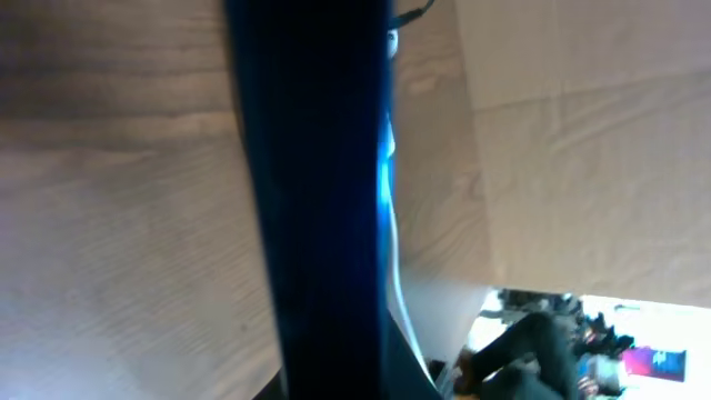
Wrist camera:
The 3D distance between the spot at (x=231, y=158) and the spot at (x=580, y=295) comes to 77.4 centimeters.
The 3D distance between the spot at (x=78, y=278) and the spot at (x=597, y=315) comes to 244.9 centimeters.
The 3D distance between the spot at (x=621, y=368) and the spot at (x=636, y=58) comes to 200.2 centimeters.
